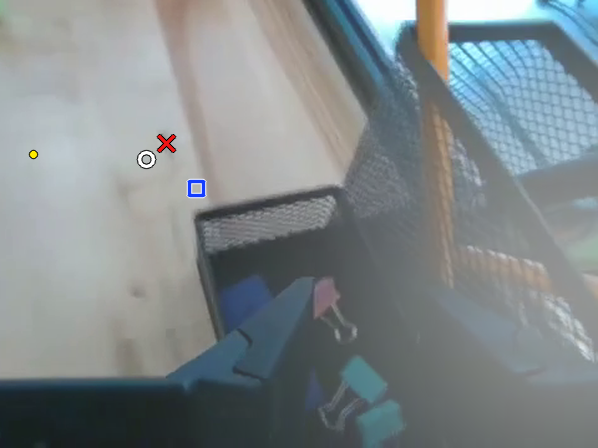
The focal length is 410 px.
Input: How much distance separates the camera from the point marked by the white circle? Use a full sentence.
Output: The camera is separated from the point marked by the white circle by 18.6 centimetres.
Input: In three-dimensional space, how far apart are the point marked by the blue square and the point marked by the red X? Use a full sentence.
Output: The vector from the point marked by the blue square to the point marked by the red X has a length of 2.9 centimetres.
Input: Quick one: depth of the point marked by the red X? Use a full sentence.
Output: The distance from the camera to the point marked by the red X is 19.3 centimetres.
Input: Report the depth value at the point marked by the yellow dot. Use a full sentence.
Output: Seen from the camera, the point marked by the yellow dot lies at a depth of 17.8 centimetres.
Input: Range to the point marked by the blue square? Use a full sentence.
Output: Seen from the camera, the point marked by the blue square lies at a depth of 18.3 centimetres.
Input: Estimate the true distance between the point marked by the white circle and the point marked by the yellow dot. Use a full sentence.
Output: In the real scene, the point marked by the white circle and the point marked by the yellow dot are separated by 4.4 centimetres, point to point.
